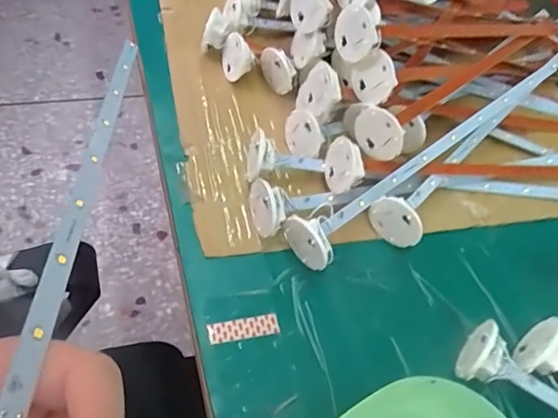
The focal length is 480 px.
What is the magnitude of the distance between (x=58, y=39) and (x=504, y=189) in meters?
1.55

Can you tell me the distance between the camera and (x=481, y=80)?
46.6cm

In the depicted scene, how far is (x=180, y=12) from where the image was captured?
46.0cm

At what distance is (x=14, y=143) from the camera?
1251mm

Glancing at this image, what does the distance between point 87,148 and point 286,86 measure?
1.03 m

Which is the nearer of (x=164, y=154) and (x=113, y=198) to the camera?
(x=164, y=154)

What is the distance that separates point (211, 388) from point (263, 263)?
88mm

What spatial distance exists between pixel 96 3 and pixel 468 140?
1.79 metres

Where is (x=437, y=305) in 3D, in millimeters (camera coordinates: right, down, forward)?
(107, 65, 340)

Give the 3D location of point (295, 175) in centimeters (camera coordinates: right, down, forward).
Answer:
(1.2, -2.5, 36.8)

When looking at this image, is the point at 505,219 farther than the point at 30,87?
No

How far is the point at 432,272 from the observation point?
0.35 meters

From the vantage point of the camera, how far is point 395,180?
358 millimetres

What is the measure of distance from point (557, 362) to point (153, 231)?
1.00 m

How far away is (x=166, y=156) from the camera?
1.201ft

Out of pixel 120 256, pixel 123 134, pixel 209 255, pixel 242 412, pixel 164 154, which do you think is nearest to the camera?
pixel 242 412

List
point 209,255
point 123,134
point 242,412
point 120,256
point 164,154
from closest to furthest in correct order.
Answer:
point 242,412
point 209,255
point 164,154
point 120,256
point 123,134

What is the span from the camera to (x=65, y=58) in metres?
1.51

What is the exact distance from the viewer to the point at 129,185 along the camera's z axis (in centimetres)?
125.5

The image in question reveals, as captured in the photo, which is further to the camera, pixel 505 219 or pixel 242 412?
pixel 505 219

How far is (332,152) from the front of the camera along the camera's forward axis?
0.35 metres

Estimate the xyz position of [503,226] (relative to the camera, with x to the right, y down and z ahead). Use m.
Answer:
(0.171, 0.013, 0.387)

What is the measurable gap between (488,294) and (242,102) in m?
0.24
